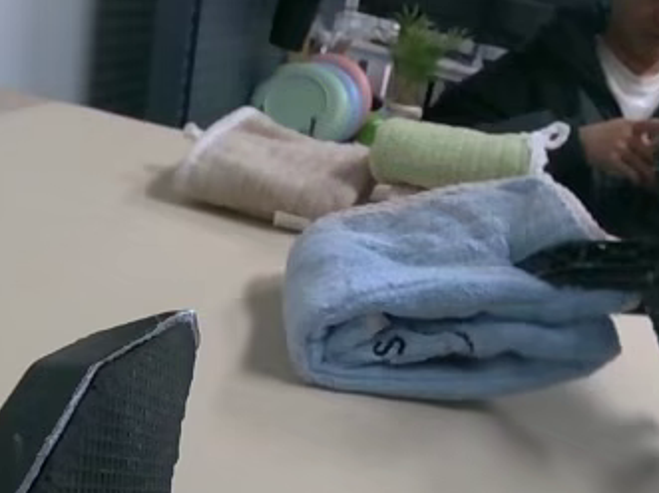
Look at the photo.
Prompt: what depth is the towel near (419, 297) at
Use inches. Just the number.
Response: 13.4

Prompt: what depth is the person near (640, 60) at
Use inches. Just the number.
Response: 46.2

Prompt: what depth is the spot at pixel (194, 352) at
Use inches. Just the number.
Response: 4.1

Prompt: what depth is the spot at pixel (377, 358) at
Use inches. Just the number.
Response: 13.5

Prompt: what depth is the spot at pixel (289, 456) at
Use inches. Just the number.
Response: 10.9

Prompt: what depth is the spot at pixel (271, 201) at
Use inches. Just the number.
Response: 20.8

